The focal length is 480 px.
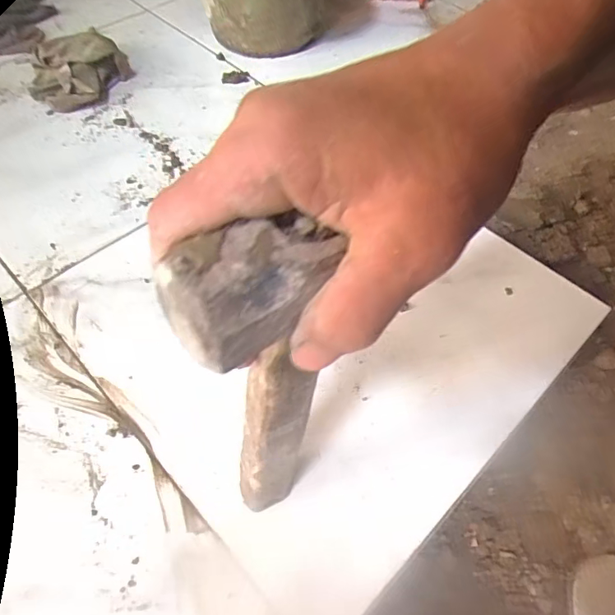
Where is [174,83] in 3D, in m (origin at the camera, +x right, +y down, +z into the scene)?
(-0.185, -0.312, 0.669)

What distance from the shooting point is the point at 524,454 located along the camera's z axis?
0.407 metres

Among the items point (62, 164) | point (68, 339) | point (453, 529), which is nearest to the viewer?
point (453, 529)

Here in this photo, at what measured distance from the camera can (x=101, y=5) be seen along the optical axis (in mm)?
825

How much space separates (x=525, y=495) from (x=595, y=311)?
19.0 cm

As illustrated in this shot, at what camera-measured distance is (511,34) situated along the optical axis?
142mm

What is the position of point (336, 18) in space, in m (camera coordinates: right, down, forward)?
(0.046, -0.451, 0.751)

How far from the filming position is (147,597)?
1.049ft

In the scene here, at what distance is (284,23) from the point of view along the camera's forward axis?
0.664 metres

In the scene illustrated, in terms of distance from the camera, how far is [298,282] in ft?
0.464

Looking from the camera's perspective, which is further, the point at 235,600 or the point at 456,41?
the point at 235,600

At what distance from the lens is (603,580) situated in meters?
0.346

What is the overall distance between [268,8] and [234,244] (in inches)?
24.65

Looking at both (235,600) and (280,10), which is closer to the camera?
(235,600)

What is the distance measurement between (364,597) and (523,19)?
33.5 cm

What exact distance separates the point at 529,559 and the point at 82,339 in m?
0.412

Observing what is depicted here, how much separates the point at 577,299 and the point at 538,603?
0.869 ft

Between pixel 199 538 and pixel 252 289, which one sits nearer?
pixel 252 289

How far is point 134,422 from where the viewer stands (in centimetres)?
38.7

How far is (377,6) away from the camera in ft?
2.677

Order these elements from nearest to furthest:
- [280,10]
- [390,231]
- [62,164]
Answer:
[390,231], [62,164], [280,10]

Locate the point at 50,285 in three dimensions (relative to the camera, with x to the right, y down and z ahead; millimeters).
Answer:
(-250, -21, 467)

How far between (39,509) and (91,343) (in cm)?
14.0
